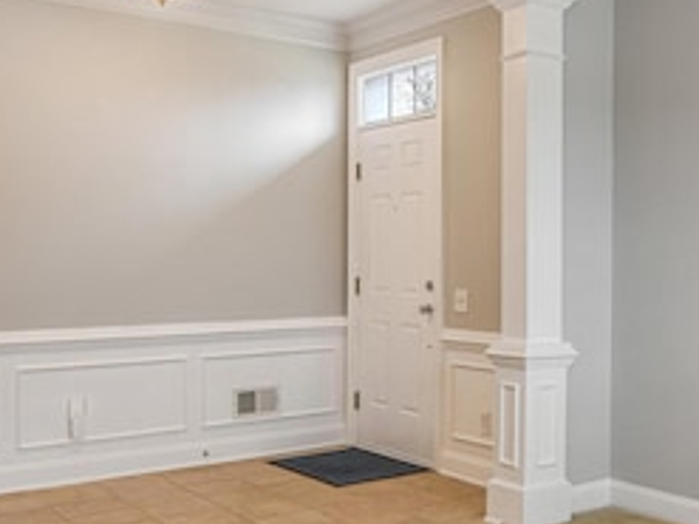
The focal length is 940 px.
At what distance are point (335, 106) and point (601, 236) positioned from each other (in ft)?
8.09

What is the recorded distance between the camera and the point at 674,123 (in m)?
4.09

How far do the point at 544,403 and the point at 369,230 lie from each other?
7.38ft

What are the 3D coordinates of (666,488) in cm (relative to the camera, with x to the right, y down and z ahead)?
(146, 105, 414)

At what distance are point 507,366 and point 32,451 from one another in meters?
2.70

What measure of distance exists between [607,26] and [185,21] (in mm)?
2610

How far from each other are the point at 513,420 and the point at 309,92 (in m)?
2.87

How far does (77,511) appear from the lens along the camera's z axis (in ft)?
16.1

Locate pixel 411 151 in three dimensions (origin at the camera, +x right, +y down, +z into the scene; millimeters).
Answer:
(394, -670, 5716)

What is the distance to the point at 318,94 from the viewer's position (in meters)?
6.24

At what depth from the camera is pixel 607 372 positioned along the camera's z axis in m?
4.43

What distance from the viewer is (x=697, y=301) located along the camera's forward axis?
13.1 feet

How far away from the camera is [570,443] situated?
14.2 feet

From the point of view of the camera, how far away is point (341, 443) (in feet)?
20.7

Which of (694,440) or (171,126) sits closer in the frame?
(694,440)

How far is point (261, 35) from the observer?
601cm

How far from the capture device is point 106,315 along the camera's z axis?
5.65 meters

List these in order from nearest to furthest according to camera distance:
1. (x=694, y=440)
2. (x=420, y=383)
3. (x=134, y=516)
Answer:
1. (x=694, y=440)
2. (x=134, y=516)
3. (x=420, y=383)

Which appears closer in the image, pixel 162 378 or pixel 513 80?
pixel 513 80

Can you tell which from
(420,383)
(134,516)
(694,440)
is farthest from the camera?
(420,383)

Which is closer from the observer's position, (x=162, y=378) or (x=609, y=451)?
(x=609, y=451)

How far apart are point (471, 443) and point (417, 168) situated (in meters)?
1.66

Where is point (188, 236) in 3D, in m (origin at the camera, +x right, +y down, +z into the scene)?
(-0.92, -0.15, 5.88)
